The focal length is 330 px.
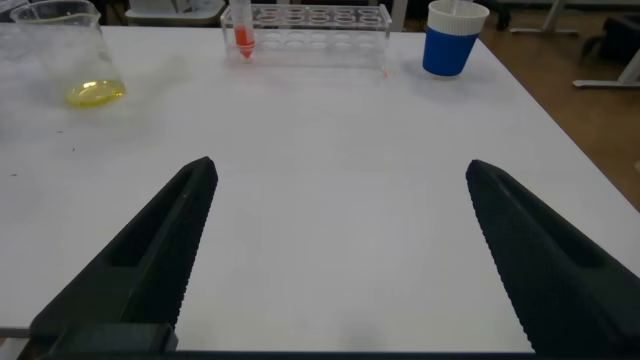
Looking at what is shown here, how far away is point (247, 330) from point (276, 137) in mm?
219

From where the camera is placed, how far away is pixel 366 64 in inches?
20.01

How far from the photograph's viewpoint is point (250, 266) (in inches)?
10.14

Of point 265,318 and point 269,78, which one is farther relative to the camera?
point 269,78

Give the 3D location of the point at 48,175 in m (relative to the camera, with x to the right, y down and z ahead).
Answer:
(-0.272, -0.008, 0.325)

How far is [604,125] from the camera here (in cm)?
170.4

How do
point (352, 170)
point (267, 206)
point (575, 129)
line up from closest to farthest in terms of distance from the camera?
point (267, 206), point (352, 170), point (575, 129)

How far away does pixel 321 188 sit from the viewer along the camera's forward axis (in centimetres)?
32.0

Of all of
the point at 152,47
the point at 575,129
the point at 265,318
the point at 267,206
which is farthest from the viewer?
the point at 575,129

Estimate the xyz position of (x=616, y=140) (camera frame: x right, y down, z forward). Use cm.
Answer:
(150.0, -21.6, 160.9)

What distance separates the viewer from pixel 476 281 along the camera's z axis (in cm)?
25.2

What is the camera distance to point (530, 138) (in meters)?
0.383

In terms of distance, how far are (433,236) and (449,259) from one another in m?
0.024

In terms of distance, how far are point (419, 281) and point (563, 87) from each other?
2.374 m

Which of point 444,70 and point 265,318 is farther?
point 444,70

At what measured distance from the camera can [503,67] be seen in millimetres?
513

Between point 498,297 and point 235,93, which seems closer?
point 498,297

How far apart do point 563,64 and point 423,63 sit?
2.425 m

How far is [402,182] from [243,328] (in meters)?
0.200

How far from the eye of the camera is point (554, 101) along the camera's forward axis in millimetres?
1877

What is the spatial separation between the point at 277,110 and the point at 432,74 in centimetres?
25.2

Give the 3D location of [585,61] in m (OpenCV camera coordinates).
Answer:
(1.913, -0.871, 2.289)

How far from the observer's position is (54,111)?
0.408 meters
